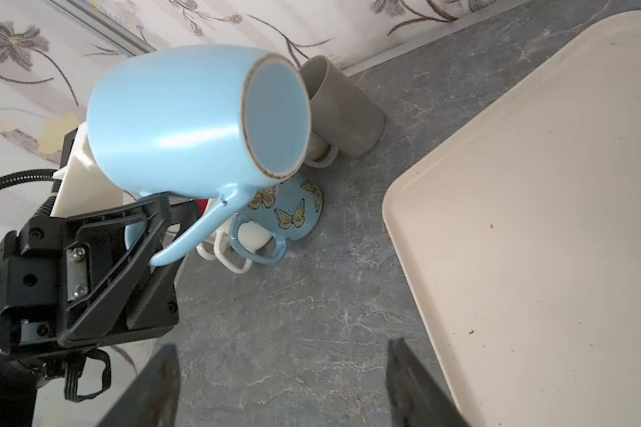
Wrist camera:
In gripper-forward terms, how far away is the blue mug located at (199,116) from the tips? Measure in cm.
8.3 centimetres
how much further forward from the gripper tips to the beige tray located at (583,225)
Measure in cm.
15.4 centimetres
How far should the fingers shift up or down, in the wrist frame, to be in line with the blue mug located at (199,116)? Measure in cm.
Up by 3.5 centimetres
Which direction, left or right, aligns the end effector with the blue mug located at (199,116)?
Left
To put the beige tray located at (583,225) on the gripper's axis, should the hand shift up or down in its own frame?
Down
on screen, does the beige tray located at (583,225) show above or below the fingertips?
Above
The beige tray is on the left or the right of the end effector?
Right
